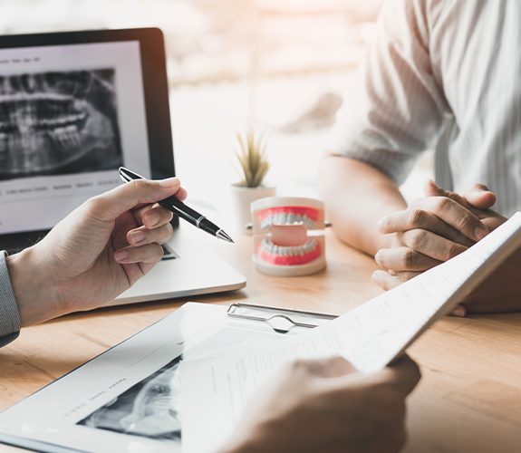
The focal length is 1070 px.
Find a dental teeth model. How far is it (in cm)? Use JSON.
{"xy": [288, 236], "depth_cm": 118.1}
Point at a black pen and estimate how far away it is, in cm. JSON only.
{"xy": [181, 209], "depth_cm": 103.8}
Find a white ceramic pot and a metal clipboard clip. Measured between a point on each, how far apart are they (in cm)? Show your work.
White ceramic pot: at (245, 203), depth ≈ 130.7 cm
Metal clipboard clip: at (278, 316), depth ≈ 101.3 cm
Difference across the image ≈ 11.9 cm
Depth difference = 130.7 - 101.3 = 29.4 cm
Distance = √(difference across the image² + depth difference²) = √(11.9² + 29.4²) = 31.7 cm
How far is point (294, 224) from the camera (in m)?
1.17
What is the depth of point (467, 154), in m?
1.40
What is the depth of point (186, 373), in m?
0.91
